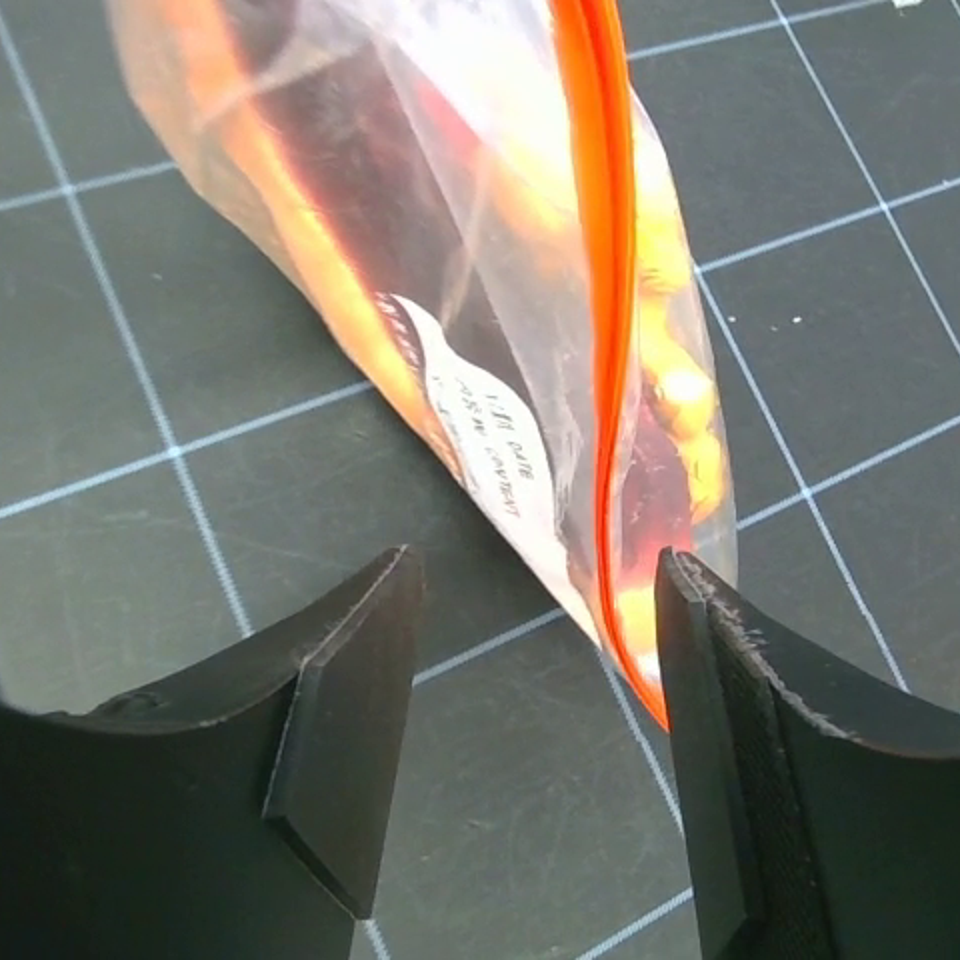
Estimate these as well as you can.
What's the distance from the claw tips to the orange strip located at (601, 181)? around 7.3 cm
